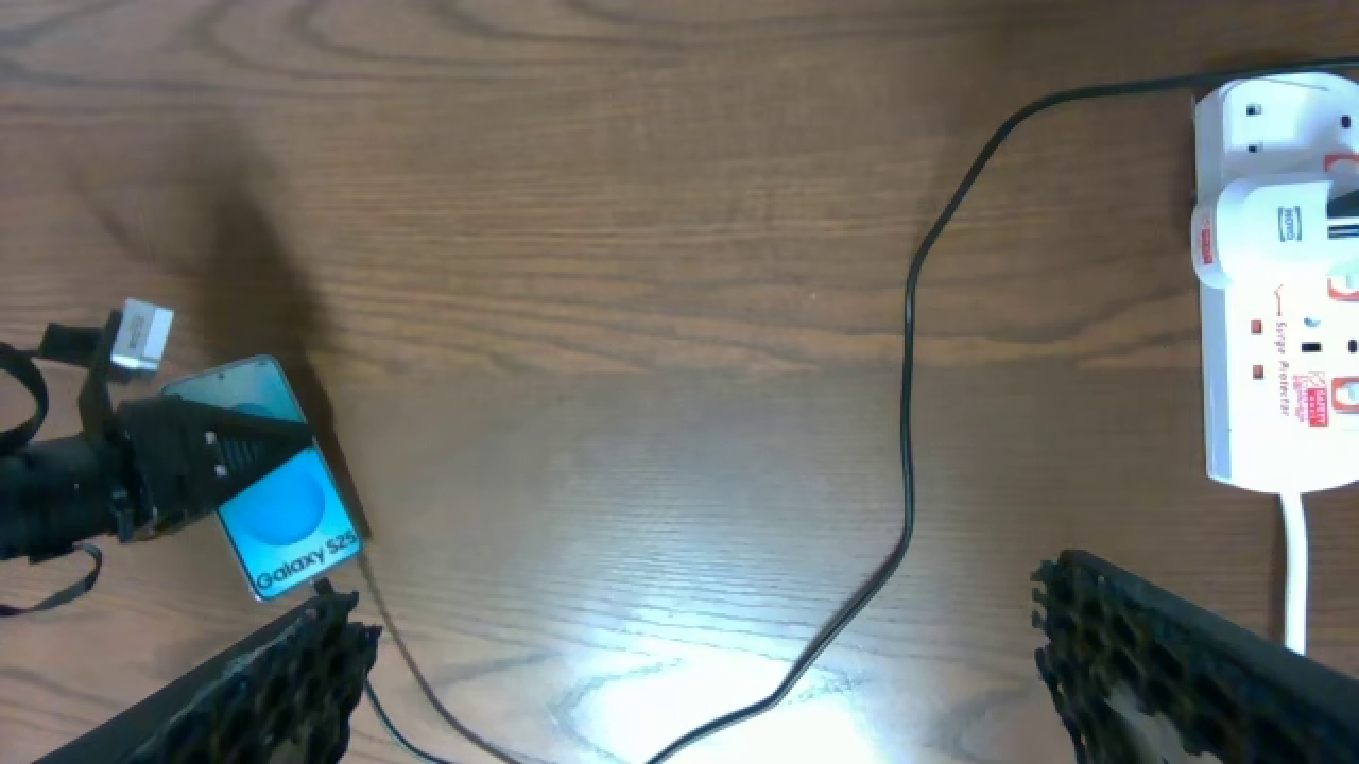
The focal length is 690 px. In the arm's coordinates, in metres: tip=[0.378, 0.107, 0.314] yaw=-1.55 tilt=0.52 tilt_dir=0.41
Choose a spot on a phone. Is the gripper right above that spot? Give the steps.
Phone: at (285, 518)
Where the gripper would land: (788, 464)
Error right in the picture ~ -0.312 m
Error up in the picture ~ -0.040 m
Picture right, in the arm's axes = (cos(yaw), sin(yaw)) = (cos(-1.55), sin(-1.55)) = (0.021, -1.000)
Picture up, in the arm's axes = (-sin(yaw), cos(yaw)) = (1.000, 0.021)
Move = error right * picture right + error up * picture up = -0.312 * (0.021, -1.000) + (-0.040) * (1.000, 0.021) = (-0.047, 0.311) m
New position = tip + move = (0.378, 0.107) + (-0.047, 0.311) = (0.331, 0.418) m
Distance to move = sqrt((-0.047)**2 + 0.311**2) = 0.315 m
Lined up (within 0.02 m)? 0.315 >= 0.02, so no
